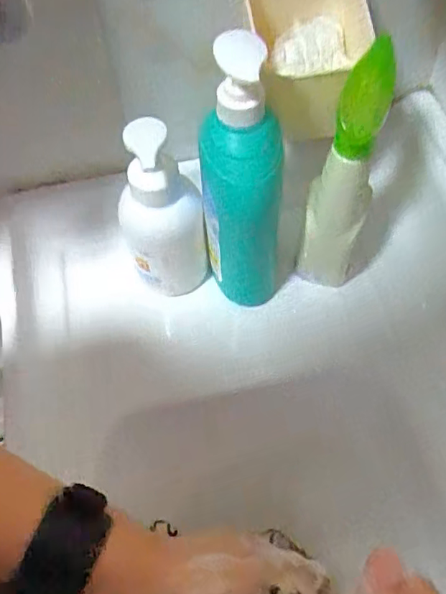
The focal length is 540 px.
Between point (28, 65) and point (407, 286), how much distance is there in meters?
0.39

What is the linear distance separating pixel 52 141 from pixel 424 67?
1.278ft

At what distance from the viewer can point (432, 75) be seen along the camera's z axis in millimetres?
537

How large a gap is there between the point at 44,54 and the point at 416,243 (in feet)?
1.24

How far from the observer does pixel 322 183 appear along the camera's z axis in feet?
1.51

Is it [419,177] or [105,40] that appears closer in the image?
[105,40]

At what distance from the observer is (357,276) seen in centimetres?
57.1

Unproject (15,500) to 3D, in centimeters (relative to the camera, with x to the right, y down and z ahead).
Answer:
(-11.7, 11.4, 30.4)

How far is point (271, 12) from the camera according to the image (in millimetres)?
438

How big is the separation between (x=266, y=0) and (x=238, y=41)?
73 millimetres

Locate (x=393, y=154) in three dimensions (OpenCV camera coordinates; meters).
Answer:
(0.184, -0.155, 0.586)

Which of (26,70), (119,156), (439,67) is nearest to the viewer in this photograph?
(26,70)

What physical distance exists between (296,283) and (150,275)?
0.509ft

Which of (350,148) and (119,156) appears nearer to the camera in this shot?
(350,148)

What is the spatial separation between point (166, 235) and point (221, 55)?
168 millimetres

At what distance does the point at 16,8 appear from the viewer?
337 mm

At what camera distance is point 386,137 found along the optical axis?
59.2 centimetres

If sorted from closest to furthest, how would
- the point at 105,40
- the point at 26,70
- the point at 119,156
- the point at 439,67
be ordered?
the point at 105,40 < the point at 26,70 < the point at 439,67 < the point at 119,156

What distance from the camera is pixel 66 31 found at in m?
0.37

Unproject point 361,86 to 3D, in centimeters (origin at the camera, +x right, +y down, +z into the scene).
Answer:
(9.9, -15.0, 38.4)

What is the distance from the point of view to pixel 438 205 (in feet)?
1.73

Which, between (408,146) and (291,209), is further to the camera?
(291,209)

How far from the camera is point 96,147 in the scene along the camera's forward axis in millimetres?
590
